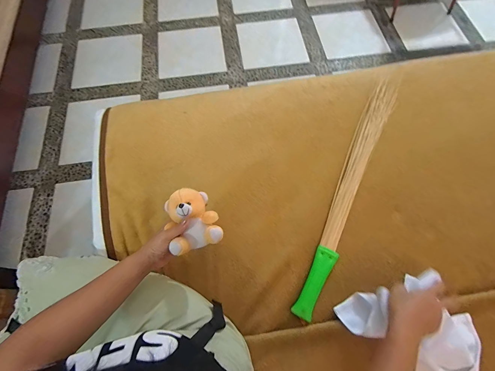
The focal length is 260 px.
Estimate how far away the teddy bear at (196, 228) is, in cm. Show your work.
Endpoints: (179, 189), (198, 248)
Real span ≈ 12.3 cm
Span in pixels = √((198 − 179)² + (248 − 189)²) = 62 px
Depth = focal length × real span / span in pixels = 260 × 12.3 / 62 = 51.6 cm
